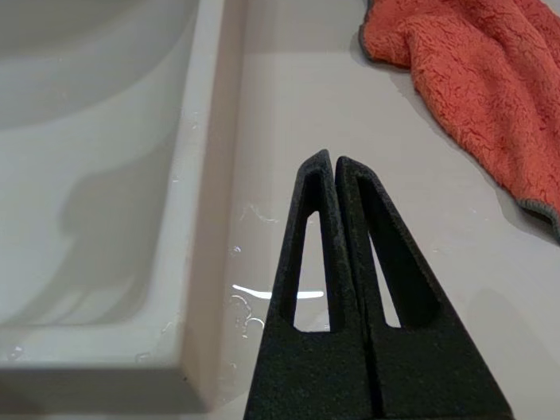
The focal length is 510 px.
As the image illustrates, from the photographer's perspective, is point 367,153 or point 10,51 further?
point 10,51

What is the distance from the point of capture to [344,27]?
348 millimetres

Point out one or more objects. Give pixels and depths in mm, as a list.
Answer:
- wet counter (307, 62): 333 mm
- orange-red towel (505, 101): 289 mm

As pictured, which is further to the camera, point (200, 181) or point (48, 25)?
point (48, 25)

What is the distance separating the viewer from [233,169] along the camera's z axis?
11.48 inches

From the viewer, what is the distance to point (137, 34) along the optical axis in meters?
0.379

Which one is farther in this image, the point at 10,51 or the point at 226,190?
the point at 10,51

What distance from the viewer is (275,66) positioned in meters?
0.333

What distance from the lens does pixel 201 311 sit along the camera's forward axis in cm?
21.8

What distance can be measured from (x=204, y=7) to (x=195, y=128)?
87mm

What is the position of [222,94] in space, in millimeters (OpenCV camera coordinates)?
(-31, -63, 279)

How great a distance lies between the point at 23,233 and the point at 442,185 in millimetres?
255

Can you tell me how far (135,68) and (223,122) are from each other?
12.6 cm

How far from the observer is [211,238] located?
9.45 inches

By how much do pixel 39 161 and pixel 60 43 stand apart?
0.351 feet

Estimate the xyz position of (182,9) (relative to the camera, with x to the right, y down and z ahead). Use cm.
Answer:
(-6.8, -14.1, 35.8)

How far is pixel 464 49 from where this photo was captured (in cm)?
30.6

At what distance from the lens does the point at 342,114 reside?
308mm
